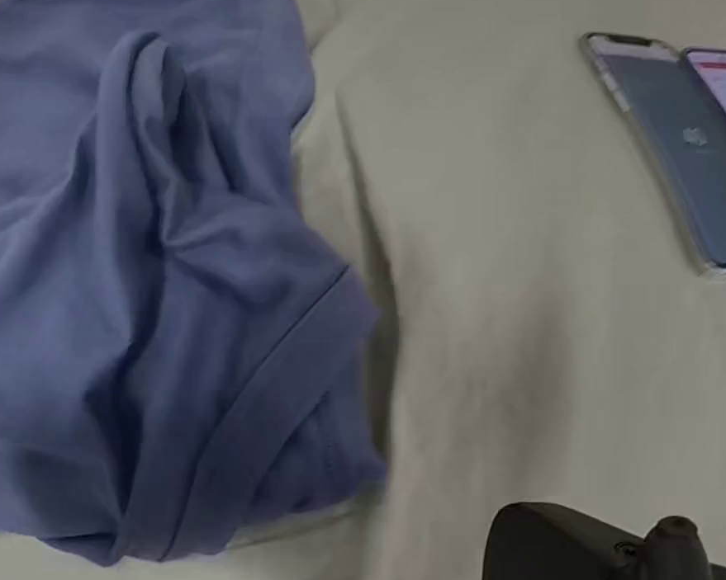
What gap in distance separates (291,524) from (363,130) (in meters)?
0.153

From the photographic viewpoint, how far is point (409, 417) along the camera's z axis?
0.148 metres

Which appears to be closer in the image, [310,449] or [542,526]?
[542,526]

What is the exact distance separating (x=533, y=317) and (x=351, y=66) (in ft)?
0.452

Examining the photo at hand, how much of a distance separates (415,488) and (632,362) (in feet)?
0.304

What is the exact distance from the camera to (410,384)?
0.499 feet

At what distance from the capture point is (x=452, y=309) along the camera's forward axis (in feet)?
0.534

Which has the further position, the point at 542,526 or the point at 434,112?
the point at 434,112

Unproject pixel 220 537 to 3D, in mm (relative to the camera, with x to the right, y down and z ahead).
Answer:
(-39, 75, 124)

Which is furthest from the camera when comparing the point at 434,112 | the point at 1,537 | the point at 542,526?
the point at 434,112

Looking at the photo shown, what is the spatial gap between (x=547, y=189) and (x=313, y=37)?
134 mm

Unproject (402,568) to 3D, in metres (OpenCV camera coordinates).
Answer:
(0.017, 0.084, 0.129)

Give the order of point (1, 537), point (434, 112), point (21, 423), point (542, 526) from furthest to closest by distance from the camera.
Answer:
point (434, 112), point (21, 423), point (1, 537), point (542, 526)

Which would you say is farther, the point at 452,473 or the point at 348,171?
the point at 348,171

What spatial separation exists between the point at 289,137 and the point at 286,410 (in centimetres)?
11.3

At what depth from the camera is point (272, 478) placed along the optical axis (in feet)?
0.433

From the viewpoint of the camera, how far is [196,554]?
0.124 metres

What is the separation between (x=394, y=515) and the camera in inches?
5.32

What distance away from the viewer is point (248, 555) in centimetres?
12.7

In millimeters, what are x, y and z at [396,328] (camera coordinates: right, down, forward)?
(12, 13, 159)

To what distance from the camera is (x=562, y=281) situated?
0.170 m

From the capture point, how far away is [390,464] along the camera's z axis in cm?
14.1

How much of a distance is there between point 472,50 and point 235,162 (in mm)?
135
